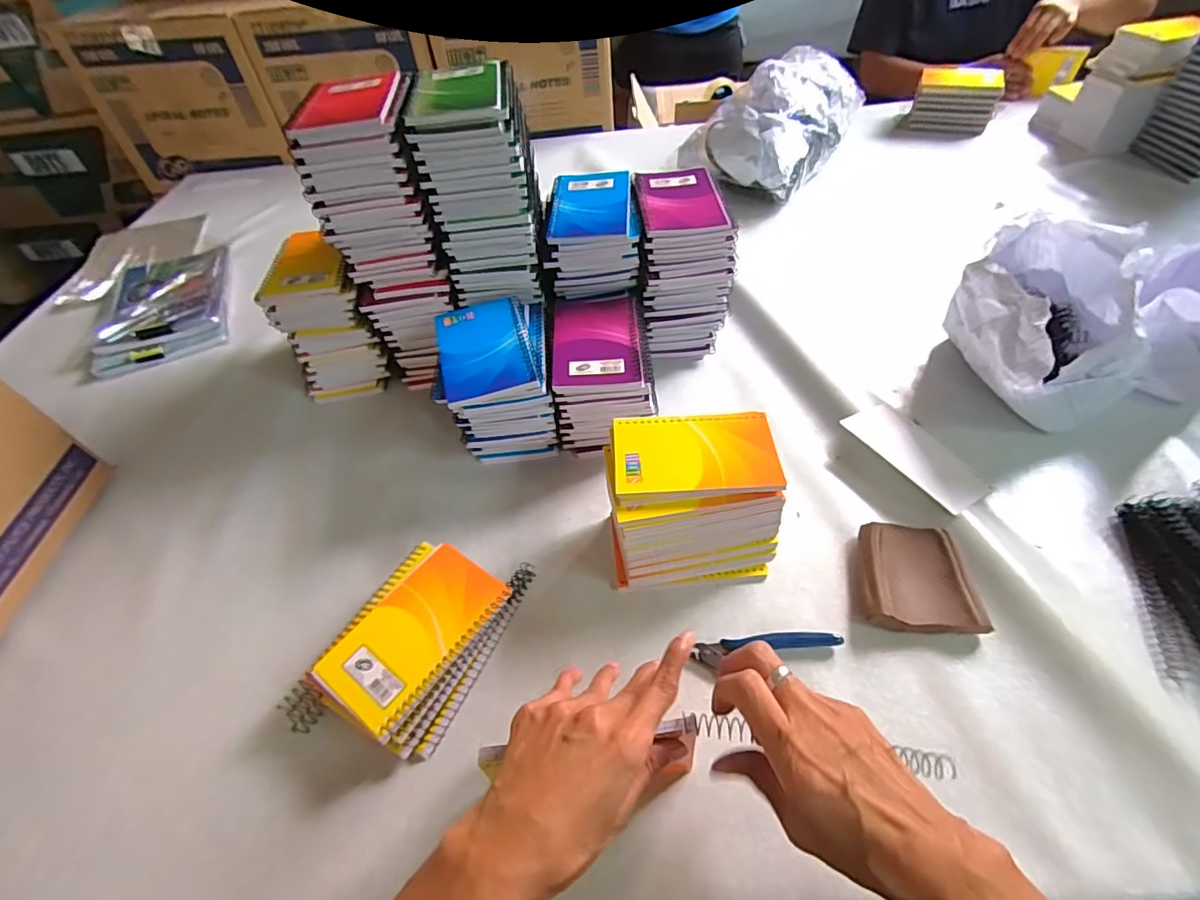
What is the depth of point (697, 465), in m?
0.425
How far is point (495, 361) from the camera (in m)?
0.489
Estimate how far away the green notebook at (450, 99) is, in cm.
48.1
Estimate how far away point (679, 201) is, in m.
0.548
